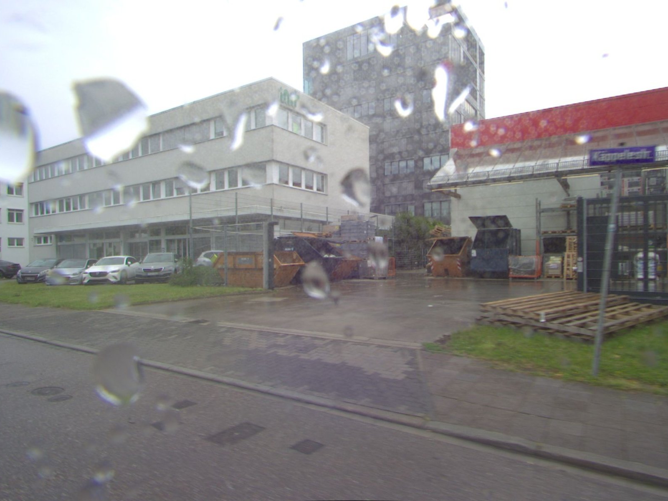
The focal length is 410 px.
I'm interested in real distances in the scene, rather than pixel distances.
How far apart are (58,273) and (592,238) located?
23894mm

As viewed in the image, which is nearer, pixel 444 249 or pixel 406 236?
pixel 444 249

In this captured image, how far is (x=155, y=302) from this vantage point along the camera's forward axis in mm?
12816

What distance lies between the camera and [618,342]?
591 centimetres

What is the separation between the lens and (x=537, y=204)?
70.3 ft

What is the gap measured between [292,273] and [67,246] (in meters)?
35.8

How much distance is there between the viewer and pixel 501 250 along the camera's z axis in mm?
19446

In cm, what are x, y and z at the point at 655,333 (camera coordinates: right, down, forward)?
(514, 128, 634)

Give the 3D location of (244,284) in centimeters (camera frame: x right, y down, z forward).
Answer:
(-356, 129, 1654)

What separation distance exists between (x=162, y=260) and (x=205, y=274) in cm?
376

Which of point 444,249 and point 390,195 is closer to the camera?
point 444,249

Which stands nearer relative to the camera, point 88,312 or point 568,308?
point 568,308

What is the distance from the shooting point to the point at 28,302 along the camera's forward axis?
14336 millimetres

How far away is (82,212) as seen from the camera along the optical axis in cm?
4076

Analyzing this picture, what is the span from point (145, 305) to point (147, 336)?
4.50 metres

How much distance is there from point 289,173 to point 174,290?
49.2 feet

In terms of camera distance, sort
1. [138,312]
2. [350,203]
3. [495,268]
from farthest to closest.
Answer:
[350,203]
[495,268]
[138,312]

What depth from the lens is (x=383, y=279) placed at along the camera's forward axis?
21.2 m

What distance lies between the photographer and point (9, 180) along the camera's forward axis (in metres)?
56.9

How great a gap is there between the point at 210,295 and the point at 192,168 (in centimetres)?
2029

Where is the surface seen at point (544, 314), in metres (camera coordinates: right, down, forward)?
(3.47, 1.01, 6.58)

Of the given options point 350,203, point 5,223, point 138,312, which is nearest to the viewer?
point 138,312

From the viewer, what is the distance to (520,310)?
23.0ft
